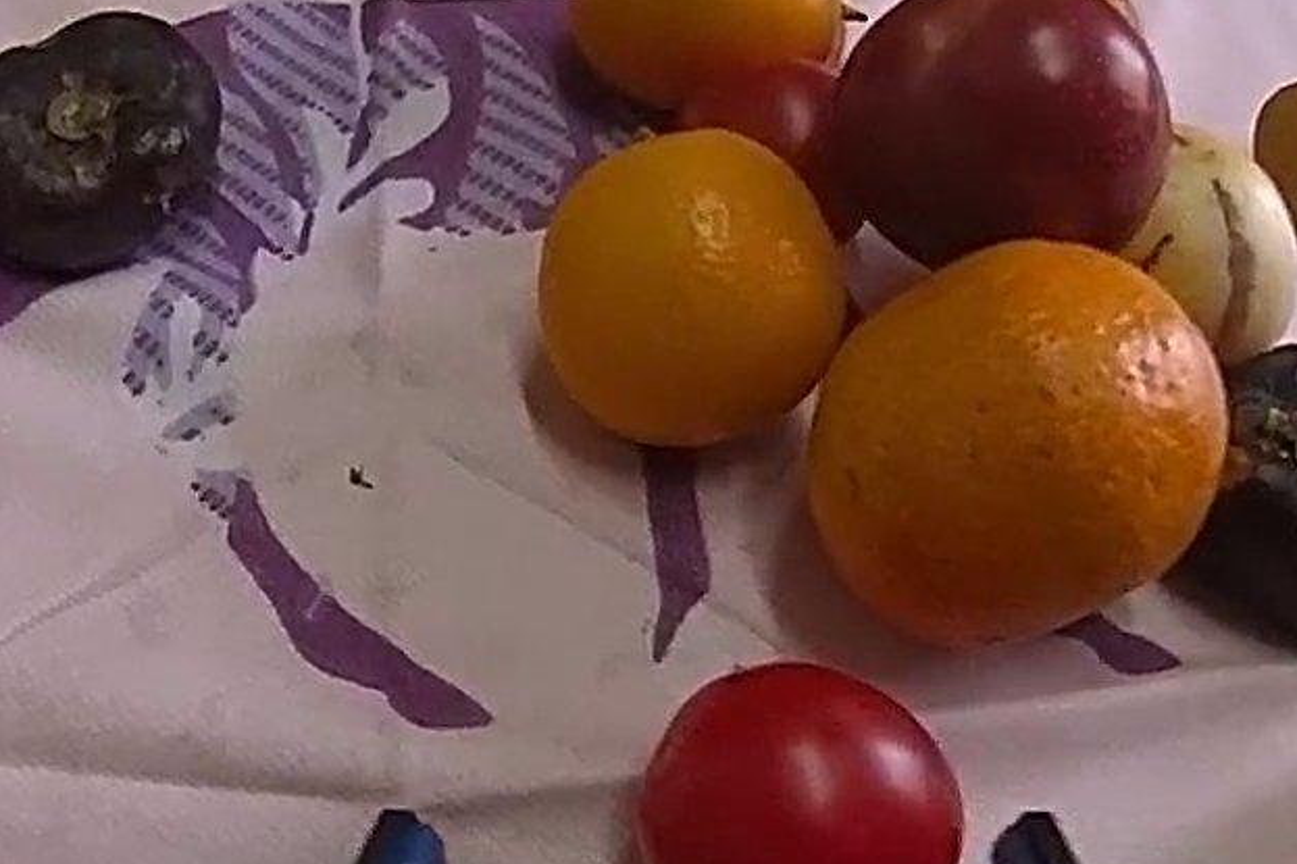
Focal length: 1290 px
* **width of the big orange @ (x=1025, y=421) in scene:** 0.05 metres
* **farther from camera (the dark brown fruit @ (x=78, y=138) vs the small red tomato @ (x=794, y=796)):** the dark brown fruit
* **camera-to-big orange @ (x=1025, y=421) distance:** 0.12 metres
